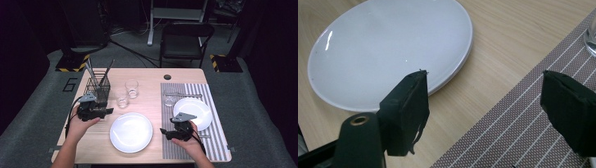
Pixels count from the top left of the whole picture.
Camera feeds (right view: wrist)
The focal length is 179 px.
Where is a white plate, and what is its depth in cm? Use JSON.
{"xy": [389, 45], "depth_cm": 24.3}
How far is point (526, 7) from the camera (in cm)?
27.5
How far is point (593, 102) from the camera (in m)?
0.06
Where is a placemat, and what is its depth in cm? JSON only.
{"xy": [524, 128], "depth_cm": 17.2}
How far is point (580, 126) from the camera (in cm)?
6.7
